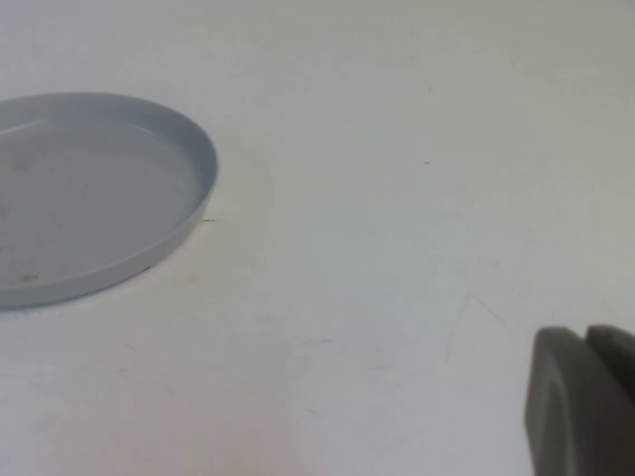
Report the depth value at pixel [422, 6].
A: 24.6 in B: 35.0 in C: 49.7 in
A
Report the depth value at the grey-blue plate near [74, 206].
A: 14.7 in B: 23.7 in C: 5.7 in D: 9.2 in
A
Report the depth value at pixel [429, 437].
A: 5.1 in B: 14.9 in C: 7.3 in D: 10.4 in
D
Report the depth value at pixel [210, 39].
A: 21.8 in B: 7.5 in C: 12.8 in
A
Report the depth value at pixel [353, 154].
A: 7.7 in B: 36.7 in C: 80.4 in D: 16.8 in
D
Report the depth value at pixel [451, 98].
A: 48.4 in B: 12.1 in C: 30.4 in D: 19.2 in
D
